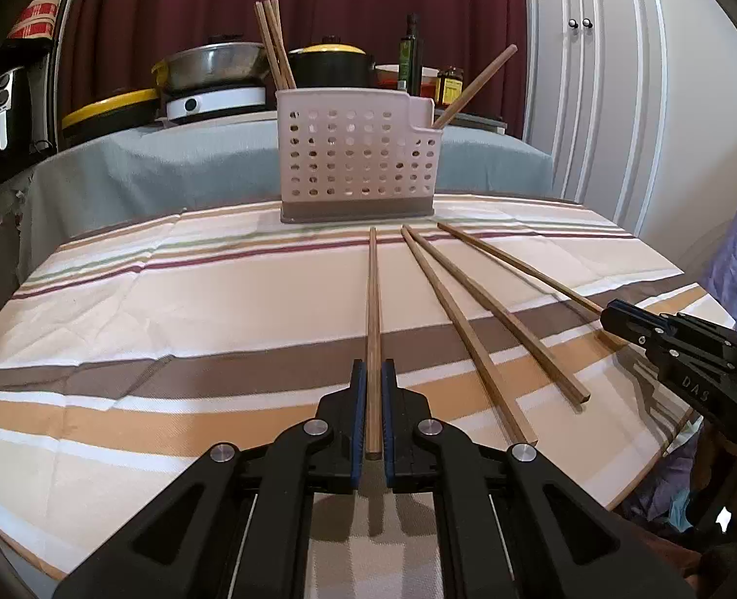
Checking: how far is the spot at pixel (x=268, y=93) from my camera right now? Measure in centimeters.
Approximately 66.3 centimeters.
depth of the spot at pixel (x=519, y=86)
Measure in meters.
That's 0.794 meters.
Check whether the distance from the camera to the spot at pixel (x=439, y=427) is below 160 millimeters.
yes
